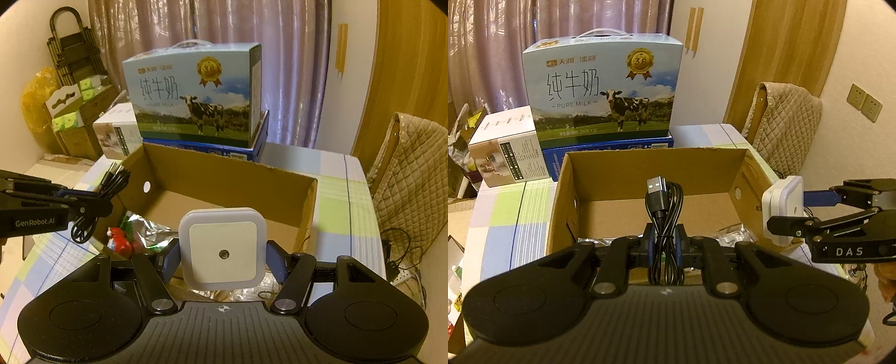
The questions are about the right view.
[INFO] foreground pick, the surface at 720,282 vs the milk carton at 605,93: the surface at 720,282
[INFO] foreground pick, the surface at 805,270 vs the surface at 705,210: the surface at 805,270
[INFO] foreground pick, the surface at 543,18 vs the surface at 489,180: the surface at 489,180
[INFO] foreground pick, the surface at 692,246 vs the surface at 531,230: the surface at 692,246
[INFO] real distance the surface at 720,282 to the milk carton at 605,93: 349 mm
